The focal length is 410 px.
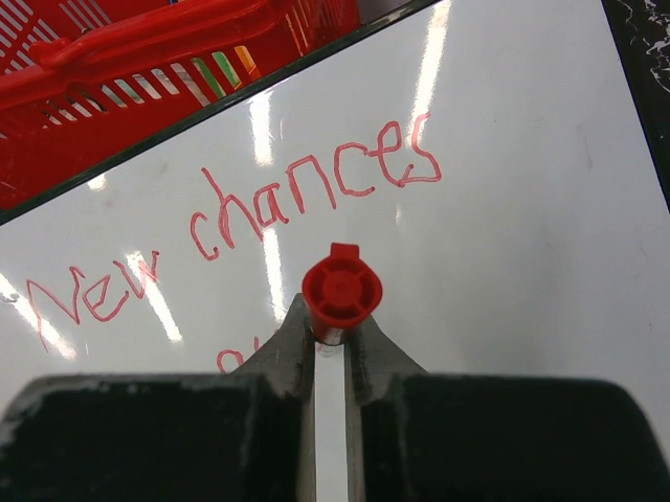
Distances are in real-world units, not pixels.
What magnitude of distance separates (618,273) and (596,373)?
0.172 feet

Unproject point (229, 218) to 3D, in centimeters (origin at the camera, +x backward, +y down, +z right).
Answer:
(-21.4, -2.0, -5.7)

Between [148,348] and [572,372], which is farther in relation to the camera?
[148,348]

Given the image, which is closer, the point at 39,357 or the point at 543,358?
the point at 543,358

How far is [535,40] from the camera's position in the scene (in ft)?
0.621

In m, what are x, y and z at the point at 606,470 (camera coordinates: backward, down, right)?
(-0.031, 0.016, 0.020)

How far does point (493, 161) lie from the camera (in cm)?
20.0

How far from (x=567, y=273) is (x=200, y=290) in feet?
0.625

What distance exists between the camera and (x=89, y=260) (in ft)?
0.734

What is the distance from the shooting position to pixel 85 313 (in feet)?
0.752

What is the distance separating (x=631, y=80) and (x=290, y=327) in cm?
19.6

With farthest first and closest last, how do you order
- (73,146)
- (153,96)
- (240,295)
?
(73,146) > (153,96) > (240,295)

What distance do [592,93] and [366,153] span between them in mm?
109

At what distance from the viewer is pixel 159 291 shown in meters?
0.224

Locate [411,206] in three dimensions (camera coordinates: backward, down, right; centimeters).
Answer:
(-20.7, -2.5, 3.7)

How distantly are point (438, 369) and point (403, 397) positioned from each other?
197 mm

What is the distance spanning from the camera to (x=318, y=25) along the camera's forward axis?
1.000 ft

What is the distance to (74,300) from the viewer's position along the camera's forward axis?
0.750 feet

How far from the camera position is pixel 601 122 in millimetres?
193

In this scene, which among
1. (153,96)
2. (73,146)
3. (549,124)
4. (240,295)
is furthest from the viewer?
(73,146)

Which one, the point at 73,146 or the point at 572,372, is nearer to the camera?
the point at 572,372

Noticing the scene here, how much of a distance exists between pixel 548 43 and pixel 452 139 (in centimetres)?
6.1

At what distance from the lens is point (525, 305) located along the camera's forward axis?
20.8 cm
